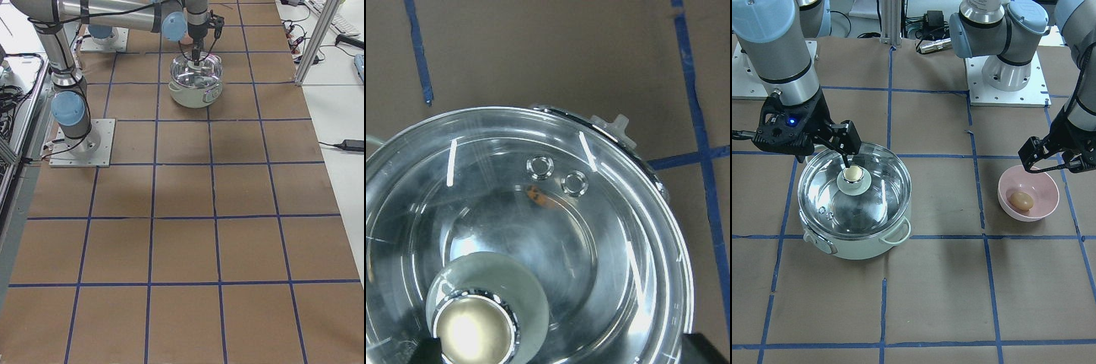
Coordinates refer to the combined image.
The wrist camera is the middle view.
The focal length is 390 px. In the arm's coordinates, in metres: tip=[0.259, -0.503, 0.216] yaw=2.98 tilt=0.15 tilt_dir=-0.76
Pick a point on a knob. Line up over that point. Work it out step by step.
Knob: at (474, 331)
Spot straight below the gripper: (569, 263)
Error right in the picture ≈ -0.042 m
Error up in the picture ≈ -0.005 m
Picture right, in the arm's axes = (cos(yaw), sin(yaw)) = (cos(2.98), sin(2.98)) = (-0.987, 0.161)
Picture up, in the arm's axes = (-sin(yaw), cos(yaw)) = (-0.161, -0.987)
Move = error right · picture right + error up · picture up = -0.042 · (-0.987, 0.161) + (-0.005) · (-0.161, -0.987) = (0.042, -0.002) m
Target = tip + move = (0.259, -0.503) + (0.042, -0.002) = (0.301, -0.505) m
Distance to move = √(0.042² + (-0.002)²) = 0.042 m
Lined up to begin with (within 0.02 m)? 0.042 ≥ 0.02, so no
